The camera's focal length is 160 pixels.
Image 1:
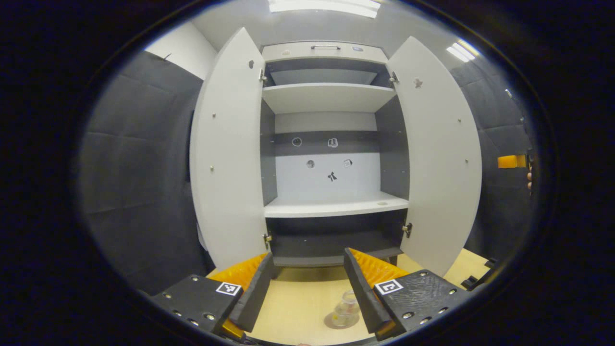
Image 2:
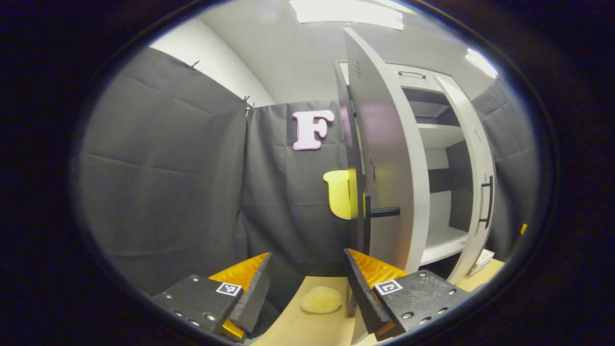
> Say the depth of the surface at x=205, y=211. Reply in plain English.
From the lens, the surface at x=205, y=211 is about 60.2 centimeters away.
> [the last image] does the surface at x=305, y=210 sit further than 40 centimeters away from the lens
Yes
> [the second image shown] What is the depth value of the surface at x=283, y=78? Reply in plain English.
Along the camera's viewing axis, the surface at x=283, y=78 is 232.2 centimeters out.
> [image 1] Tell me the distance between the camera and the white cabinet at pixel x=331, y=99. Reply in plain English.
Judging by eye, the white cabinet at pixel x=331, y=99 is 55.2 centimeters from the camera.
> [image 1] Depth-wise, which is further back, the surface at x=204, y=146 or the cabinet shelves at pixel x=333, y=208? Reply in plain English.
Out of the surface at x=204, y=146 and the cabinet shelves at pixel x=333, y=208, the one further from the camera is the cabinet shelves at pixel x=333, y=208.
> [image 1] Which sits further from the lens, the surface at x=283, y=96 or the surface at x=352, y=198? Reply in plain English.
Between the surface at x=352, y=198 and the surface at x=283, y=96, the greater distance from the camera belongs to the surface at x=352, y=198.
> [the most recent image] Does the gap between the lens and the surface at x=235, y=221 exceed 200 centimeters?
No
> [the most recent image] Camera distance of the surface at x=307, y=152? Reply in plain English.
In camera coordinates, the surface at x=307, y=152 has a depth of 93.4 centimeters.
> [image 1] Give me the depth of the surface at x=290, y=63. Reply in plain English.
Measured from the camera, the surface at x=290, y=63 is 46.6 centimeters away.
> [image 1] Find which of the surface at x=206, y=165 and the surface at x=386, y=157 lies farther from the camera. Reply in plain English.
Of the surface at x=206, y=165 and the surface at x=386, y=157, the camera is farther from the surface at x=386, y=157.
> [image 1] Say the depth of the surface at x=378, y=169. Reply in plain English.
The estimated depth of the surface at x=378, y=169 from the camera is 70.6 centimeters.
